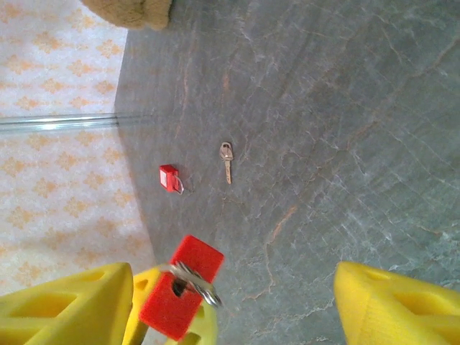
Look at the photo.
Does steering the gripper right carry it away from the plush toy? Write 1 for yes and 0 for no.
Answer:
1
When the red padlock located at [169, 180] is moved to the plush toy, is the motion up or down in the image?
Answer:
Up.
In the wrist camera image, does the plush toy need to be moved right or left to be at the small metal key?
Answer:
Right.
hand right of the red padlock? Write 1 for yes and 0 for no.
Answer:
1
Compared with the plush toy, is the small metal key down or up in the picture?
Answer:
Down.
